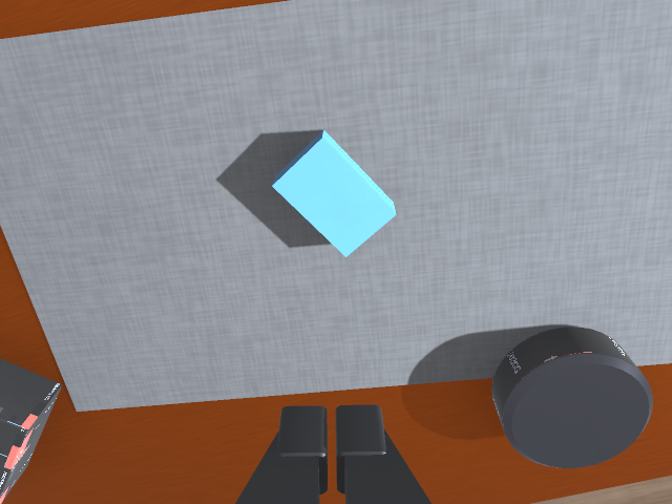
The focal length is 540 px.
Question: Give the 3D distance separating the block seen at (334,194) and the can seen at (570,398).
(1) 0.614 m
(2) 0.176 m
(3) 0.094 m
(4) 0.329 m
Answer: 2

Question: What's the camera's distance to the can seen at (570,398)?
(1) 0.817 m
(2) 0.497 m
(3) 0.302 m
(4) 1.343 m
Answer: 3

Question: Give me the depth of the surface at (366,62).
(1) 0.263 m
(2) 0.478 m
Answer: 1

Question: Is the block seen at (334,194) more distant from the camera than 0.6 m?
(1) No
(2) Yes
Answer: 1

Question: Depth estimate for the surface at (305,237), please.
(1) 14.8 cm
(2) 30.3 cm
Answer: 2

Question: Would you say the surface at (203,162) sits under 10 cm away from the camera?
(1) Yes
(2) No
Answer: 2

